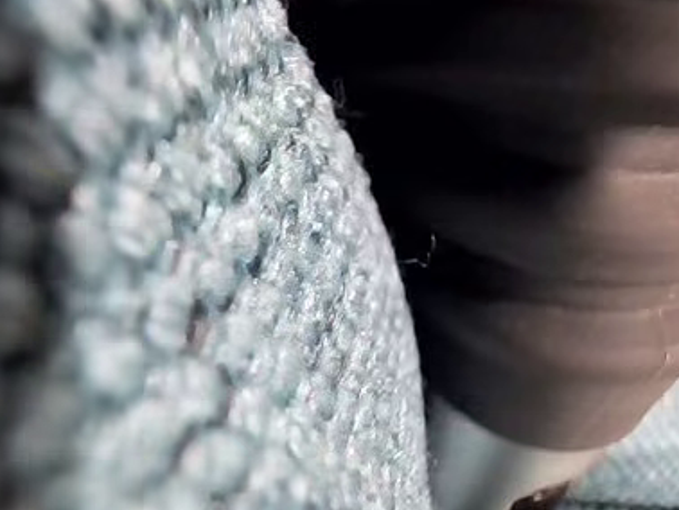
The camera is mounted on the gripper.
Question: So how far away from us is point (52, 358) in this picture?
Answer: Its depth is about 2.9 cm.

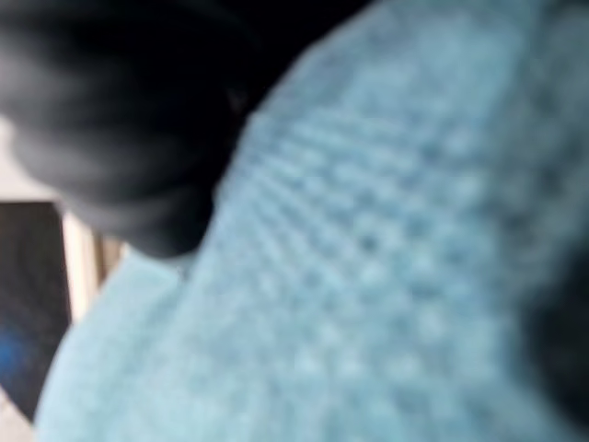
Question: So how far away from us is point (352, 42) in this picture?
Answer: Its depth is about 6.4 cm.

